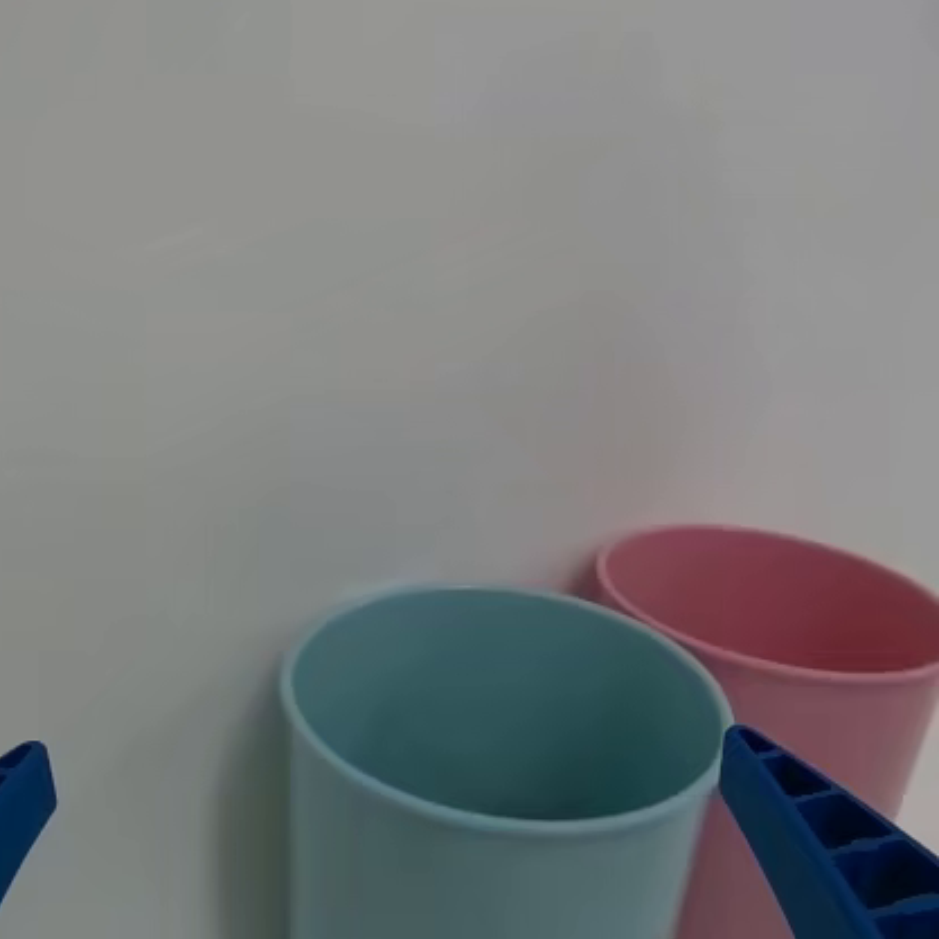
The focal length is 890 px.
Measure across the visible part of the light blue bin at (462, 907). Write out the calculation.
Real size ≈ 14.2 cm
Endpoints: (291, 907), (678, 907)
Apparent size = 678 − 291 = 387 px
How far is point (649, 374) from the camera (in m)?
0.46
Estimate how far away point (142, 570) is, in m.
0.33
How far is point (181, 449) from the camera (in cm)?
32.4
